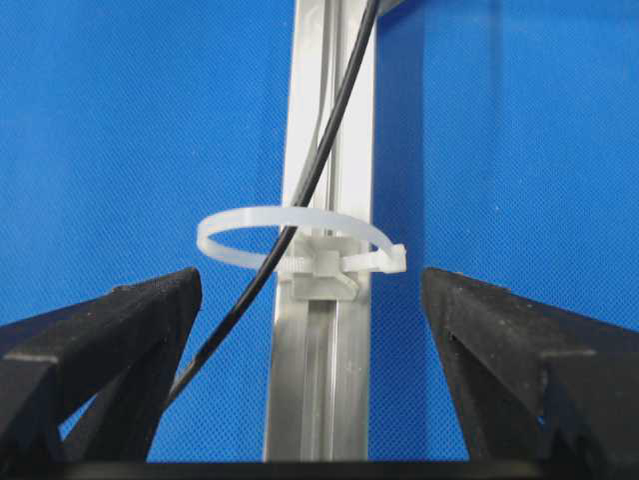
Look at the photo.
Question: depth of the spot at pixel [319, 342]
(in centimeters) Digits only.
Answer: 20.1

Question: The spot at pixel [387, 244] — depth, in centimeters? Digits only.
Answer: 17.2

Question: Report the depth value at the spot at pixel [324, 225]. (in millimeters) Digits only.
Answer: 151

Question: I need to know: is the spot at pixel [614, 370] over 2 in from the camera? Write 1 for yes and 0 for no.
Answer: 1

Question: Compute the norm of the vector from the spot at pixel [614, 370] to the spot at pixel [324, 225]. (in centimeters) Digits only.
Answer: 7.6

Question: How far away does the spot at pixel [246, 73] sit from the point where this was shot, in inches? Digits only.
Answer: 10.1

